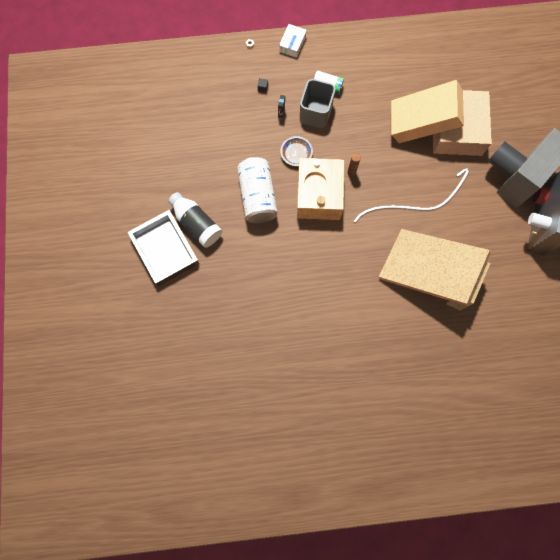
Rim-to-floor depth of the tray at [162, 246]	2 centimetres
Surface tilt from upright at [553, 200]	0 deg
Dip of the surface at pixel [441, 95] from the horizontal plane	36 deg
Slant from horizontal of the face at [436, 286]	28 deg
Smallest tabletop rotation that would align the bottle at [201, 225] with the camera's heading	43 deg
